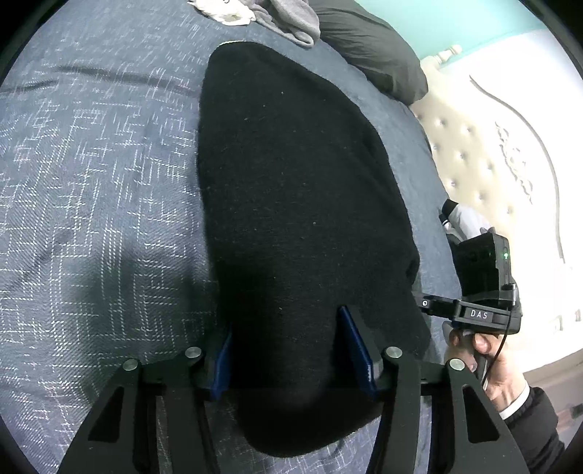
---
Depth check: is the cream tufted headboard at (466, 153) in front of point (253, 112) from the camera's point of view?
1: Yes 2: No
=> 2
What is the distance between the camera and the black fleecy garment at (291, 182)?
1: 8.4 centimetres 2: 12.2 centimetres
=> 2
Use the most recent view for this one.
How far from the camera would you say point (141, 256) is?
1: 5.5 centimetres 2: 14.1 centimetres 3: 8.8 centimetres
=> 3
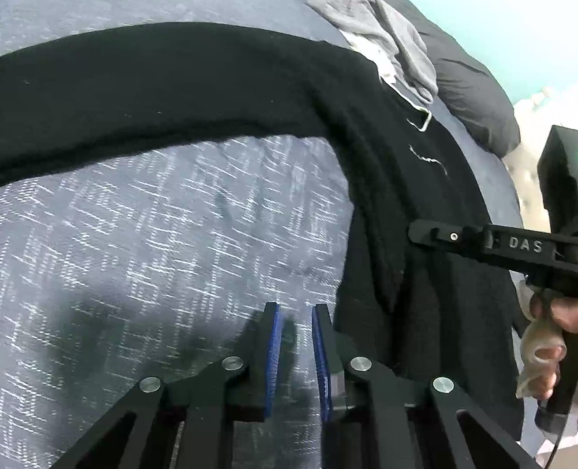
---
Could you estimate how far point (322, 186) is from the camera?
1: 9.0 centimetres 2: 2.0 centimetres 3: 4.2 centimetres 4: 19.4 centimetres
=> 4
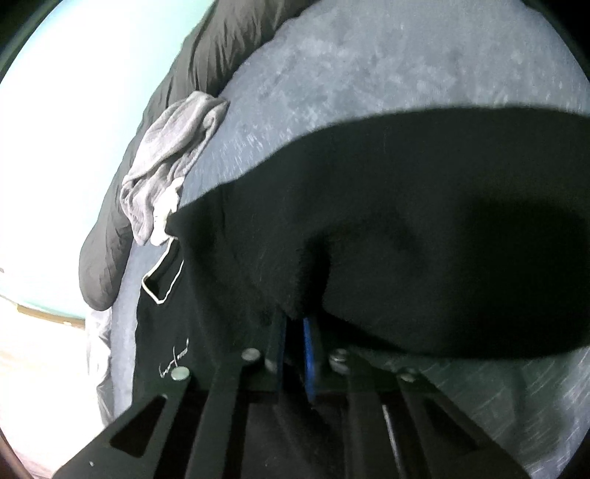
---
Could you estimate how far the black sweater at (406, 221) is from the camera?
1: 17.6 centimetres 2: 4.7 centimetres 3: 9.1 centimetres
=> 3
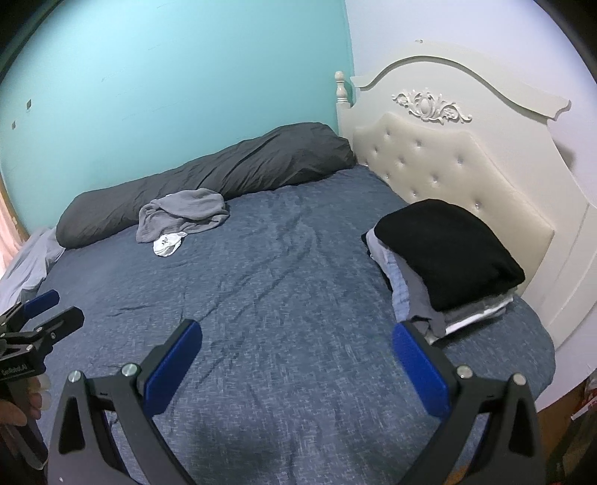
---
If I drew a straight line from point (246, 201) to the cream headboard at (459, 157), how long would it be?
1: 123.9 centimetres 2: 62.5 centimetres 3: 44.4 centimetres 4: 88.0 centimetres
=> 4
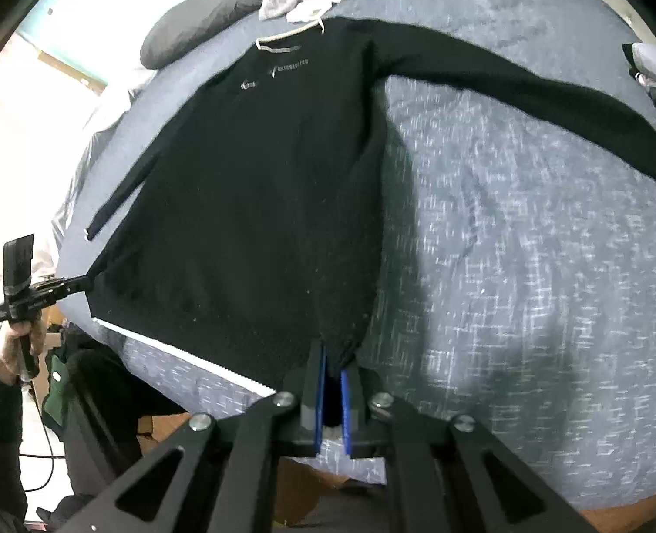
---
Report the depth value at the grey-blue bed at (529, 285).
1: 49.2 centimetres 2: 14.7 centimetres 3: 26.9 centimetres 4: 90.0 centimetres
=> 2
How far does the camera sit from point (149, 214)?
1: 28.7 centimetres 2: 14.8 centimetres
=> 1
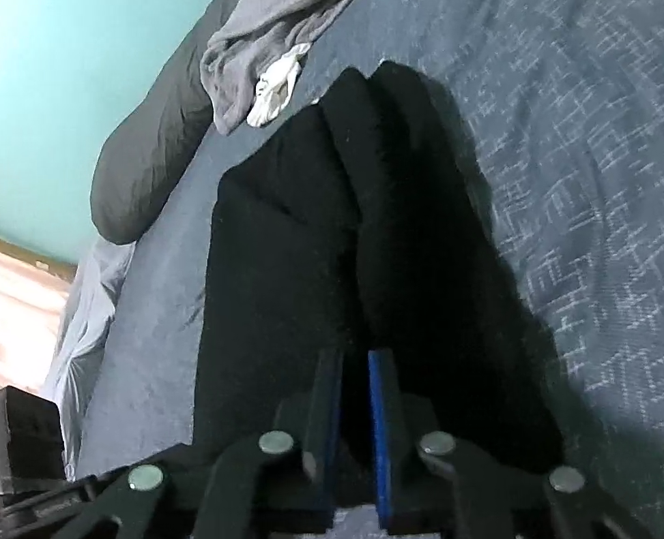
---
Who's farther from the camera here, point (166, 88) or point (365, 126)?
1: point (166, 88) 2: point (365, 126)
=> 1
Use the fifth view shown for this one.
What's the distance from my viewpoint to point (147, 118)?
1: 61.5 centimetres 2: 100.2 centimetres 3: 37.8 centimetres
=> 1
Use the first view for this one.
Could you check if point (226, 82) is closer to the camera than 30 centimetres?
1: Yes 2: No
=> 1
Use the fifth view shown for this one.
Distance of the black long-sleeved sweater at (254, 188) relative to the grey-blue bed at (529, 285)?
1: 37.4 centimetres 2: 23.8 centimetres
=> 2
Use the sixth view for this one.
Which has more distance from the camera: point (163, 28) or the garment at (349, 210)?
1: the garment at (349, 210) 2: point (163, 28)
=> 2
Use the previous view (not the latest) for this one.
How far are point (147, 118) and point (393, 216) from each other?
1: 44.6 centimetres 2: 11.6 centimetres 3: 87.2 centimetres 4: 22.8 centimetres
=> 3
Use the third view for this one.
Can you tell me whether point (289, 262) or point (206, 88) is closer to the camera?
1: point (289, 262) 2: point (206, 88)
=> 1
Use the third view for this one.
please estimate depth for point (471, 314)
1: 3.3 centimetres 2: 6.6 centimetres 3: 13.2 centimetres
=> 2
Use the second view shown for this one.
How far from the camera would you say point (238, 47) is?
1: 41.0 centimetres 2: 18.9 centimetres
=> 2
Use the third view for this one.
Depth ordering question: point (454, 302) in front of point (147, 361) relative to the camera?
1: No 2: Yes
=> 2
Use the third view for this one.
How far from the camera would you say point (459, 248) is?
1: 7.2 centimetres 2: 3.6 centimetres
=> 1
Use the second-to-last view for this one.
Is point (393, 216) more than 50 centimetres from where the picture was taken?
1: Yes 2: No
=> 2
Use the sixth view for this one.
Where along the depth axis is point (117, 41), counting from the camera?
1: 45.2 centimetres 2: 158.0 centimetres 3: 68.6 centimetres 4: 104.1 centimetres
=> 4
